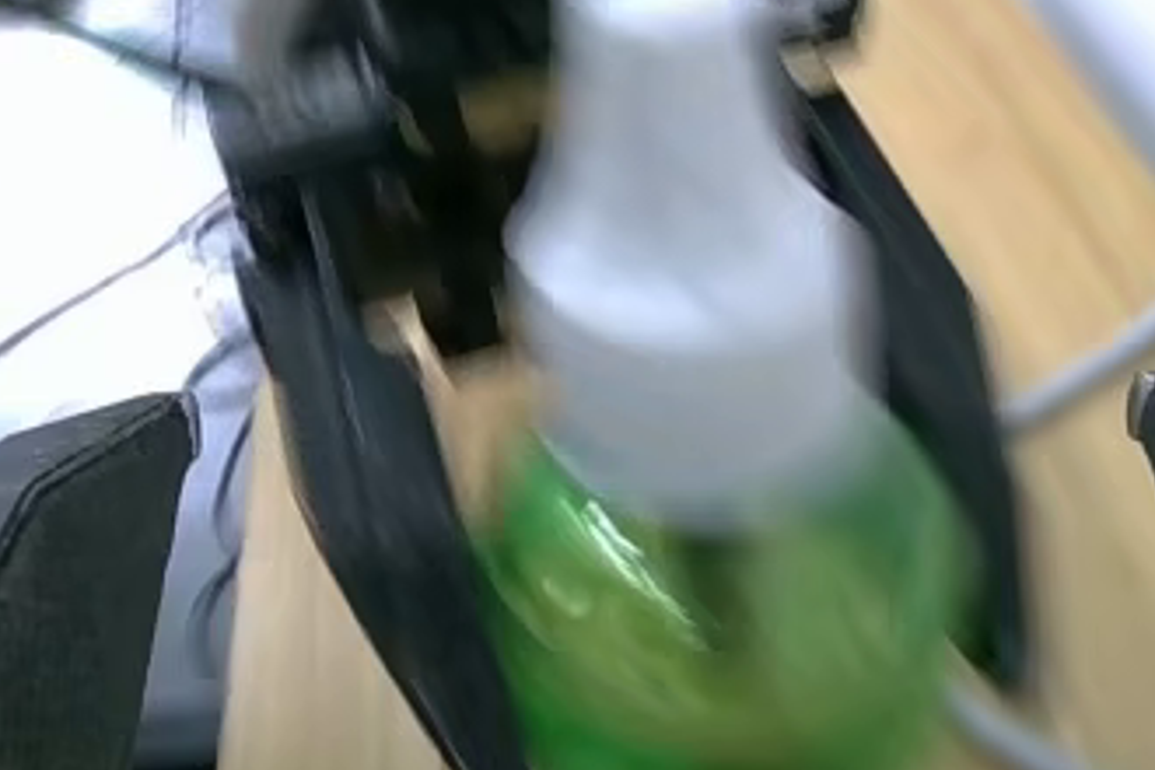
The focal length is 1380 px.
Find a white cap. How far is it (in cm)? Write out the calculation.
Position in the image: (687, 285)
Endpoints: (508, 249), (839, 212)
Size in the image = sqrt((839 - 508)**2 + (249 - 212)**2) = 333 px
Physical size ~ 2.6 cm
Depth = focal length * physical size / size in the image = 1380 * 2.6 / 333 = 10.8 cm
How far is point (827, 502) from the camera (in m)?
0.112
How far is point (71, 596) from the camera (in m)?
0.079
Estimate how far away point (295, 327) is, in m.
0.152
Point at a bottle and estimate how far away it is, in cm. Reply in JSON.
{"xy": [729, 558], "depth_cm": 11.1}
